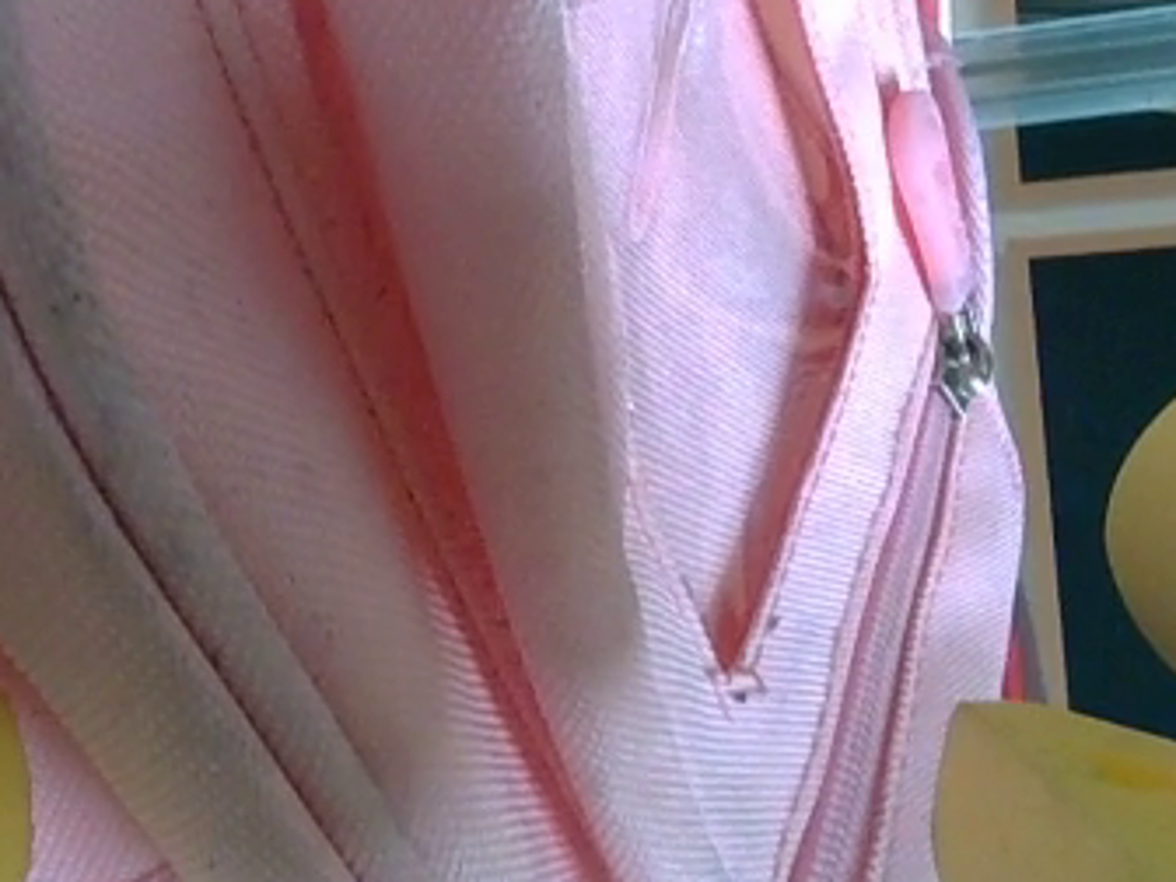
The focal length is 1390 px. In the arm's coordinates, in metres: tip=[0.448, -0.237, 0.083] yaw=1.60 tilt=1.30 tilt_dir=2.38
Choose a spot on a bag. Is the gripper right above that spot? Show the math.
Bag: pixel (421, 481)
Where the gripper would land: (365, 764)
Gap right in the picture: about 0.004 m
Gap up in the picture: about 0.021 m
Picture right, in the arm's axes = (cos(yaw), sin(yaw)) = (cos(1.60), sin(1.60)) = (-0.029, 1.000)
Picture up, in the arm's axes = (-sin(yaw), cos(yaw)) = (-1.000, -0.029)
Move = gap right * picture right + gap up * picture up = 0.004 * (-0.029, 1.000) + 0.021 * (-1.000, -0.029) = (-0.021, 0.003) m
Goal = tip + move = (0.448, -0.237) + (-0.021, 0.003) = (0.427, -0.234) m
Length of the move = sqrt((-0.021)^2 + 0.003^2) = 0.021 m
Lined up (within 0.02 m)? 0.021 >= 0.02, so no
